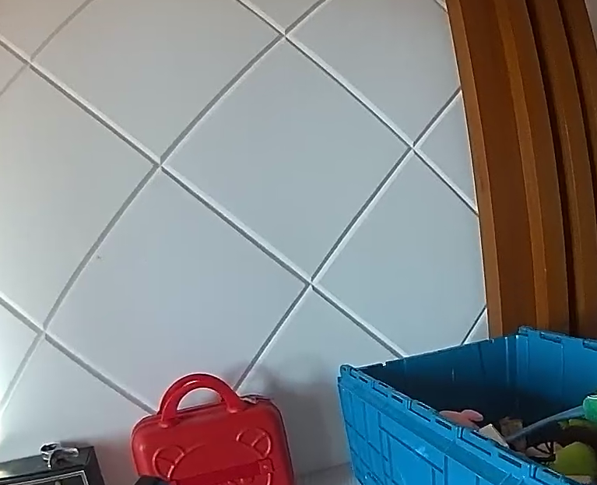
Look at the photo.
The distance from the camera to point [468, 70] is 110.6 cm.
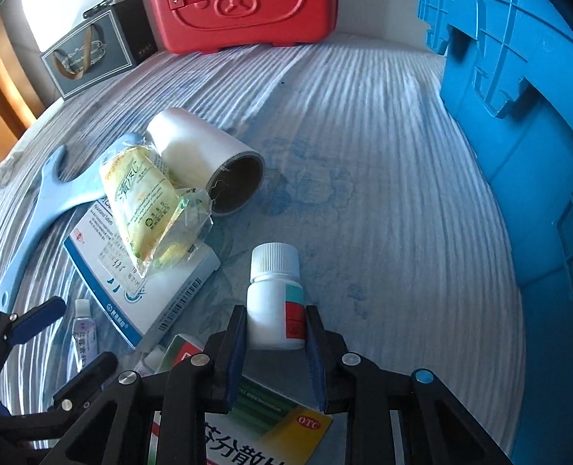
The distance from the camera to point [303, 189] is 16.9 cm.
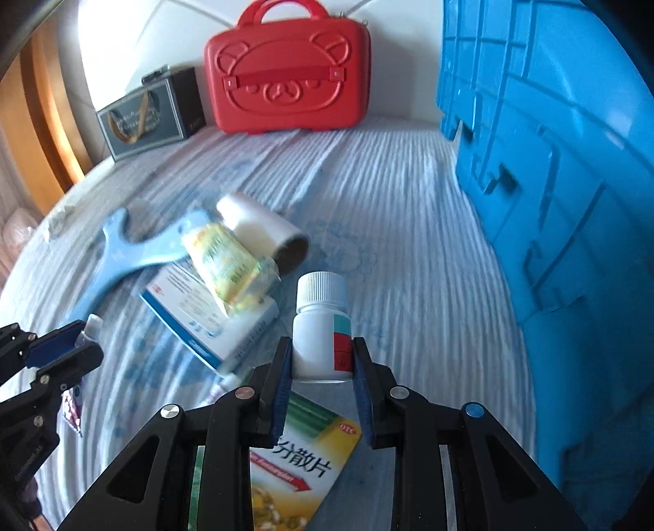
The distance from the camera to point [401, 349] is 18.2 cm.
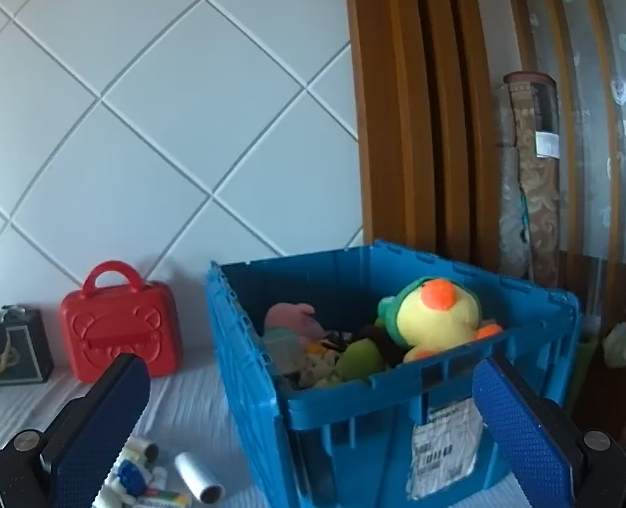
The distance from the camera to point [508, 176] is 128.3 cm.
